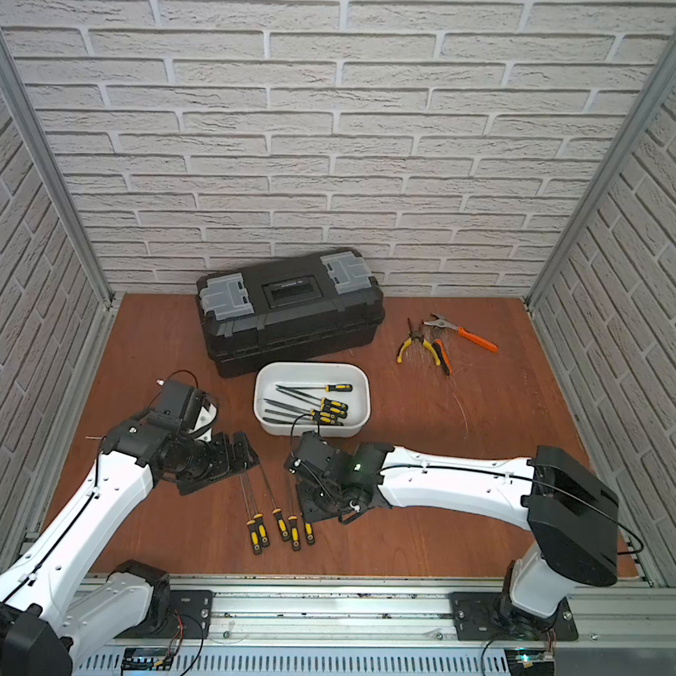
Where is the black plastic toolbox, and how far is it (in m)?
(294, 309), 0.970 m
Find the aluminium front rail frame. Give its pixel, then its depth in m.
(280, 623), 0.750 m
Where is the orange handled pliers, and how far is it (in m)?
(437, 323), 1.168 m
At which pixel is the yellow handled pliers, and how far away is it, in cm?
(417, 334), 114.7 cm
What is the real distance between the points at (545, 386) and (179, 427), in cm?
86.8
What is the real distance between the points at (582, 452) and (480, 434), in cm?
21.2
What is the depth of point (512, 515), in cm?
46.7
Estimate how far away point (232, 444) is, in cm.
72.4
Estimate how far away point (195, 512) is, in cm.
87.1
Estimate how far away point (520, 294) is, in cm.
126.8
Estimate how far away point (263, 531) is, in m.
0.833
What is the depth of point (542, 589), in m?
0.577
